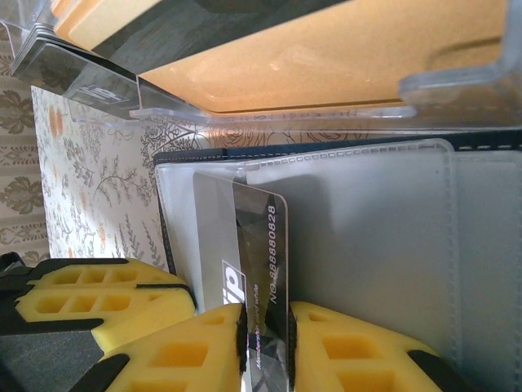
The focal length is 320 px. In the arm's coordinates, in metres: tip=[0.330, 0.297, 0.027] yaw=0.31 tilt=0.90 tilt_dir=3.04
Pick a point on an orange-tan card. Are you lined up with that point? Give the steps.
Orange-tan card: pixel (342, 60)
Where the gripper would land if lowered vertically: (267, 317)
Gap right in the image ≈ 0.034 m
Gap up in the image ≈ 0.061 m
Image right, in the arm's axes = (cos(yaw), sin(yaw)) = (cos(0.31), sin(0.31)) = (0.952, 0.305)
Image up, in the arm's axes = (-sin(yaw), cos(yaw)) = (-0.305, 0.952)
Move = gap right × image right + gap up × image up = 0.034 × (0.952, 0.305) + 0.061 × (-0.305, 0.952) = (0.014, 0.068) m
Target = tip + move = (0.330, 0.297) + (0.014, 0.068) = (0.344, 0.365) m
Length of the move = √(0.014² + 0.068²) = 0.069 m
Lined up (within 0.02 m)? 0.069 ≥ 0.02, so no
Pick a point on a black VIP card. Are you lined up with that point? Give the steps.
Black VIP card: pixel (255, 237)
Where the gripper would land if lowered vertically: (267, 317)
Gap right in the image ≈ -0.001 m
Gap up in the image ≈ 0.024 m
Image right, in the arm's axes = (cos(yaw), sin(yaw)) = (cos(0.31), sin(0.31)) = (0.952, 0.305)
Image up, in the arm's axes = (-sin(yaw), cos(yaw)) = (-0.305, 0.952)
Move = gap right × image right + gap up × image up = -0.001 × (0.952, 0.305) + 0.024 × (-0.305, 0.952) = (-0.008, 0.023) m
Target = tip + move = (0.330, 0.297) + (-0.008, 0.023) = (0.322, 0.320) m
Length of the move = √((-0.008)² + 0.023²) = 0.024 m
Lined up (within 0.02 m)? 0.024 ≥ 0.02, so no
